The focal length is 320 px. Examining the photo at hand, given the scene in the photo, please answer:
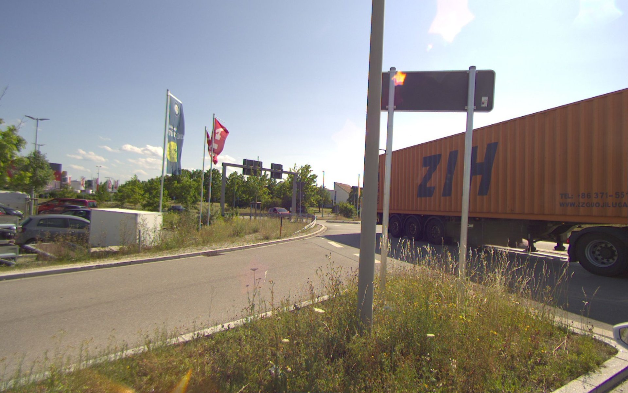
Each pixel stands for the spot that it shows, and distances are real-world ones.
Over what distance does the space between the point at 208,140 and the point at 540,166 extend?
18.5m

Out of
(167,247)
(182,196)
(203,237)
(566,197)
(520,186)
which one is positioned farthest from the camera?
(182,196)

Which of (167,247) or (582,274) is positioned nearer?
(582,274)

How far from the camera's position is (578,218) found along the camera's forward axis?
7.78 meters

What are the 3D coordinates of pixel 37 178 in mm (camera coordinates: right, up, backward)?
(-19929, 1367, -23034)

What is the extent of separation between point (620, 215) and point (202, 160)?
76.9ft

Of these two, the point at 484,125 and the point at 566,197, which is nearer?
the point at 566,197

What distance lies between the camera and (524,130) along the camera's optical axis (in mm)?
9128

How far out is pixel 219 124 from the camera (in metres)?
21.5

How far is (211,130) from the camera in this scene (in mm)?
20621

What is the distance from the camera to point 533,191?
8.85 metres

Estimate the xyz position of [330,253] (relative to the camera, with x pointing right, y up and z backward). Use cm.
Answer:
(39, -147, -893)

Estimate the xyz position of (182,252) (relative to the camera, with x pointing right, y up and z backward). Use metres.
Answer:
(-3.48, -1.33, -8.37)

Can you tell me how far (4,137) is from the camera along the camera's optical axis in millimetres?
7704

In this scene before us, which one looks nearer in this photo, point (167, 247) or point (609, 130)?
point (609, 130)

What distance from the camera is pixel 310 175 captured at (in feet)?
211

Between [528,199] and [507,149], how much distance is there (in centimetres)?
159

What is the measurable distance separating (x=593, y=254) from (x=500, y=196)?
283 centimetres

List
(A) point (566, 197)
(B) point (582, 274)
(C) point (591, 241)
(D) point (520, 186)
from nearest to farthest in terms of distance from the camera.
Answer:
(B) point (582, 274) < (C) point (591, 241) < (A) point (566, 197) < (D) point (520, 186)

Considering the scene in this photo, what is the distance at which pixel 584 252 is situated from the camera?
7.84 m

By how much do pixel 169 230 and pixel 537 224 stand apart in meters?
11.9

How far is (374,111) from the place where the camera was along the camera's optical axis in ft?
10.3

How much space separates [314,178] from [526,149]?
57978 millimetres
